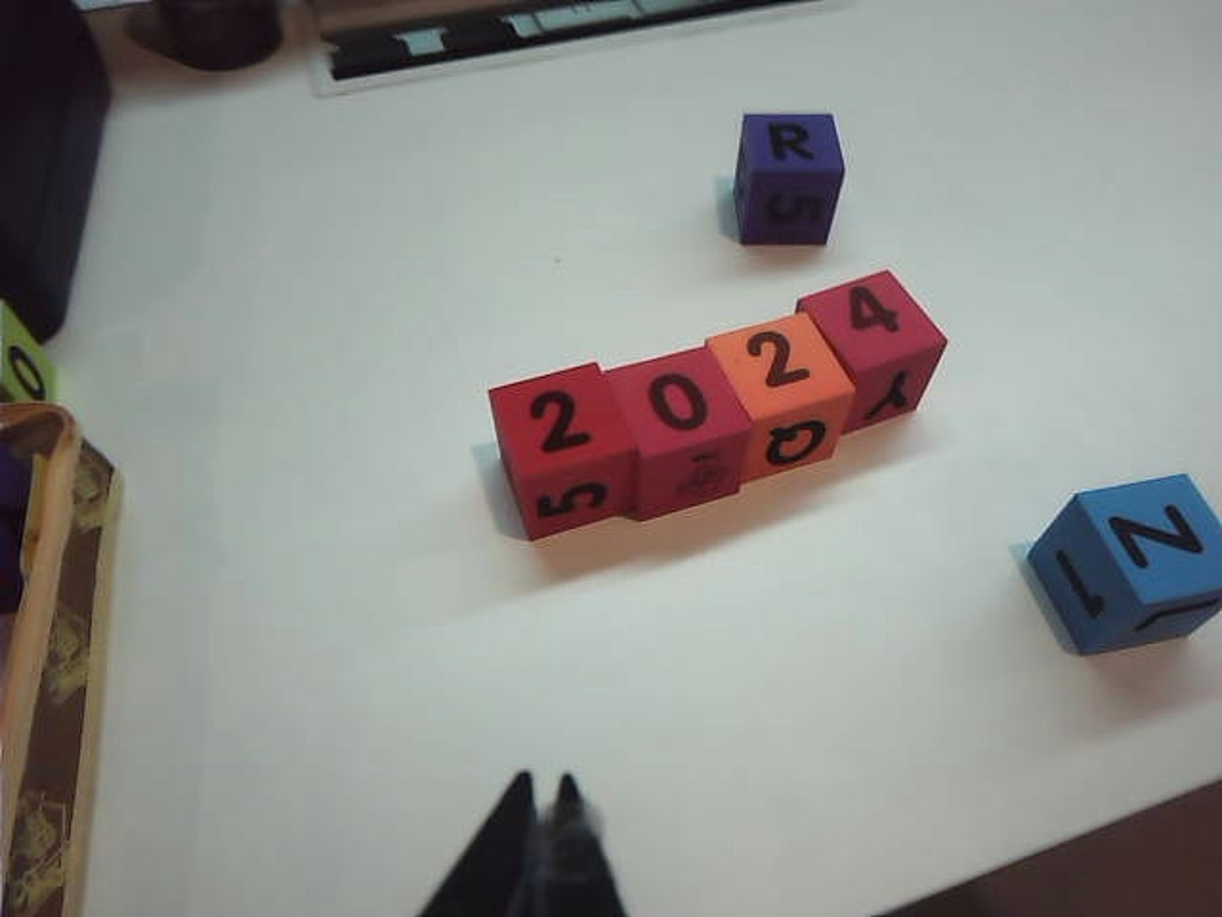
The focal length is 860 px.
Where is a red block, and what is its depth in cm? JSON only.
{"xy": [684, 415], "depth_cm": 36.7}
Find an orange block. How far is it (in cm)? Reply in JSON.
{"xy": [787, 377], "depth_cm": 37.9}
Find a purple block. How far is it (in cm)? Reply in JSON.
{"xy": [791, 163], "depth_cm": 46.3}
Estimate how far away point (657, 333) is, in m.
0.461
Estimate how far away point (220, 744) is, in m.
0.335
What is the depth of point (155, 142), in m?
0.542
